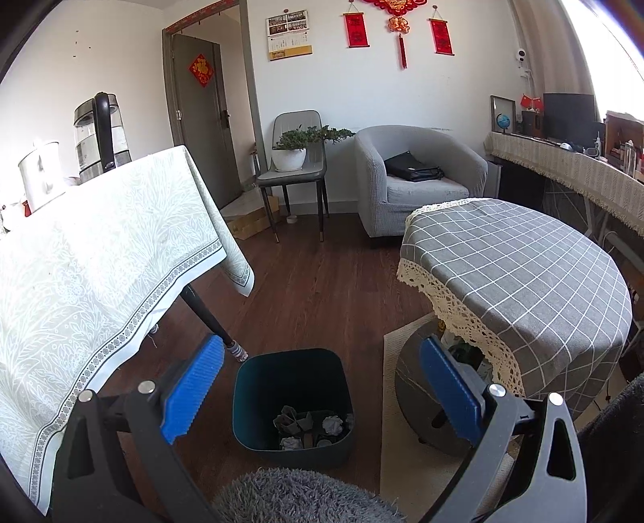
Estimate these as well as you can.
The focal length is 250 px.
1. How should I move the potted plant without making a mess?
Hold the pot from underneath with a steady grip and keep it upright so that no soil spills.
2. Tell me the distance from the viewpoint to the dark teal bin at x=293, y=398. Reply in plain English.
It's about 0.595m away.
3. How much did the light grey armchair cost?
Can't tell its price from a photo.
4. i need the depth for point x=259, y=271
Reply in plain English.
Roughly 1.335m from the viewpoint.
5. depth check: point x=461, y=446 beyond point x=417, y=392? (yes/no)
no
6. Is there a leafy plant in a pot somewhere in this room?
Yes, a leafy green plant sits in a white pot on a chair.
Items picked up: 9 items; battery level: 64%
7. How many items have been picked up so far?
So far, 9 items have been picked up.
